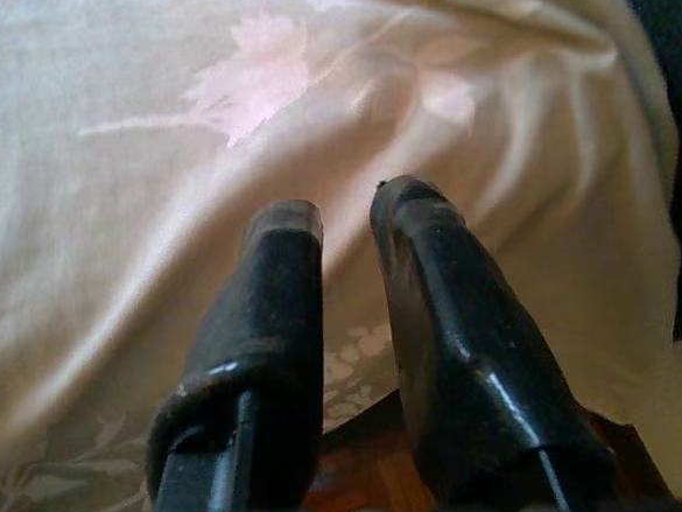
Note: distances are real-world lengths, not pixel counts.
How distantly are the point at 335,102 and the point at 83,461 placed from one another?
0.642ft

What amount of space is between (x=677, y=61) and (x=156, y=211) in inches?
8.82

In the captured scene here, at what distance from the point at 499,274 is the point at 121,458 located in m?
0.221

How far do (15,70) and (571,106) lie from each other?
22.2 cm

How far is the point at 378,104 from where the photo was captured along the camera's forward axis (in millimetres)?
174

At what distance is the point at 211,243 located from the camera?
0.510 feet

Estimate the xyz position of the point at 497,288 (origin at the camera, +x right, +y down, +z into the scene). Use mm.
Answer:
(21, 4, 63)

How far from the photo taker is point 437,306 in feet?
0.204

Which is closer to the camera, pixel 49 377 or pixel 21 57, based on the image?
pixel 49 377

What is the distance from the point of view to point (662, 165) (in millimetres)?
197

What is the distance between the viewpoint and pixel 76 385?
0.153m

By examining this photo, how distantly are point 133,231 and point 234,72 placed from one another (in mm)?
75

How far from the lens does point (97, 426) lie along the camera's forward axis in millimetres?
186

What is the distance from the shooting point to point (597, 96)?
0.589 ft

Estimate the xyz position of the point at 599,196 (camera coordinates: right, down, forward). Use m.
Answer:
(0.109, -0.025, 0.195)

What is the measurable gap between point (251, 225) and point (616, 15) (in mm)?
170

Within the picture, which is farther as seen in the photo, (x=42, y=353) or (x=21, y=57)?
(x=21, y=57)

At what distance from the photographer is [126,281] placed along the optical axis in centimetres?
15.5

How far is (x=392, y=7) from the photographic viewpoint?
18.3cm

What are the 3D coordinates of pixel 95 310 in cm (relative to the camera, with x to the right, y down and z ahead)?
(-8.1, 1.8, 15.5)
